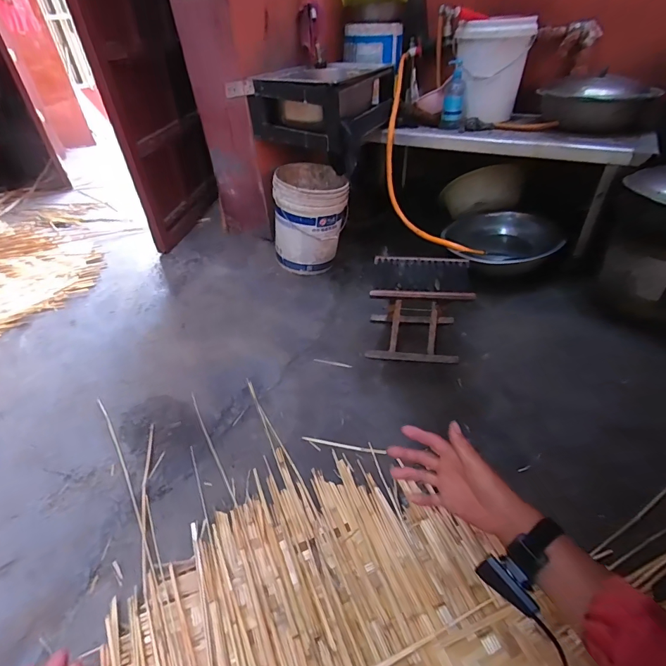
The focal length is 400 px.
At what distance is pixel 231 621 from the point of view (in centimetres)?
79.7

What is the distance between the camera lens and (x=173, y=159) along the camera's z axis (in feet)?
6.369

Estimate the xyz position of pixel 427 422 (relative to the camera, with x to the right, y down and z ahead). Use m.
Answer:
(0.278, 0.265, 1.192)

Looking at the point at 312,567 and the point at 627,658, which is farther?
the point at 312,567

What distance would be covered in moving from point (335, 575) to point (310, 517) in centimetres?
14.5

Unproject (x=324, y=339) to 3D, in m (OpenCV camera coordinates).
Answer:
(-0.033, 0.027, 1.545)

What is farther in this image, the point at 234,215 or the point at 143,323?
the point at 234,215

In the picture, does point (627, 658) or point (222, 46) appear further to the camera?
point (222, 46)

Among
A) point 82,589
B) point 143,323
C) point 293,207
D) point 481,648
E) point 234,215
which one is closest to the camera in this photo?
point 481,648

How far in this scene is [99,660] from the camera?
2.453 feet

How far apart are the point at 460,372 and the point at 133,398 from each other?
104.7cm

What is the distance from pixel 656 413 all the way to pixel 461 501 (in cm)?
93.1

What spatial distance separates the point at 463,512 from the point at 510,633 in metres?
0.414

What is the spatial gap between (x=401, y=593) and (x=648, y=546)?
0.493 m

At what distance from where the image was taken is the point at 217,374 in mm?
1330

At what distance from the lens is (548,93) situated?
7.627ft

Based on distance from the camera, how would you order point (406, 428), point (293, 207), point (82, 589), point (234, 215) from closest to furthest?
point (406, 428), point (82, 589), point (293, 207), point (234, 215)

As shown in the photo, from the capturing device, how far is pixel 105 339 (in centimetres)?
142.9

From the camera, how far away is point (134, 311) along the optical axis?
1.551 metres

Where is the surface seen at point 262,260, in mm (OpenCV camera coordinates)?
(-337, -348, 1925)

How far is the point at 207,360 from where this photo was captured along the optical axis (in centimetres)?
134.6

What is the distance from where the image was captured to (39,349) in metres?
1.394

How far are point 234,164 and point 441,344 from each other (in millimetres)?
1281
